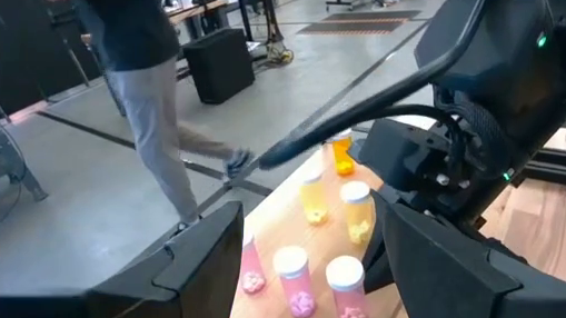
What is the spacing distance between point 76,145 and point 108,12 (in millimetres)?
2415

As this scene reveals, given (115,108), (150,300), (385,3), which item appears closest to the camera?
(150,300)

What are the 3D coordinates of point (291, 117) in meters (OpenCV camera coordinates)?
(0.072, -0.334, 2.893)

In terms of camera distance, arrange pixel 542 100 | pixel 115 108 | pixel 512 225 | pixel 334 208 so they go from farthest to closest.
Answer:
pixel 115 108
pixel 512 225
pixel 334 208
pixel 542 100

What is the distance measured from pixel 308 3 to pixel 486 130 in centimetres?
607.4

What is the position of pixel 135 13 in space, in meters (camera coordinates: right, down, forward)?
(-0.530, -0.521, 1.289)

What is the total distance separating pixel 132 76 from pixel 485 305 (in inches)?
57.98

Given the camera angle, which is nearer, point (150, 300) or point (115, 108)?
point (150, 300)

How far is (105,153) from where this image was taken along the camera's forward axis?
2.997 m

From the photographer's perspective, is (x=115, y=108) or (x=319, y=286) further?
(x=115, y=108)

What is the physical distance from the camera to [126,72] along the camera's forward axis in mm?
1354

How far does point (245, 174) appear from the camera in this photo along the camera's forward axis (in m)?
2.365

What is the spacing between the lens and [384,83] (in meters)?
3.037

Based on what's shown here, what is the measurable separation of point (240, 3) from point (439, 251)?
4.514m

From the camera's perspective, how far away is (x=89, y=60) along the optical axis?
4.446 m

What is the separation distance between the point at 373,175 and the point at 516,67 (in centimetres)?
26.5

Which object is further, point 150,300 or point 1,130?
point 1,130

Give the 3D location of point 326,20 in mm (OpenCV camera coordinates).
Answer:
(624, -1990, 5147)

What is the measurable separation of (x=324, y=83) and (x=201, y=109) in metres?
1.181

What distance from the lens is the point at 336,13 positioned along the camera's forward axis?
526.3 cm

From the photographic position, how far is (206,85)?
340.6 cm

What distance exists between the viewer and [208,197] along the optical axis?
2.227 meters

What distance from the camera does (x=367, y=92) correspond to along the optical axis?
295.9 cm
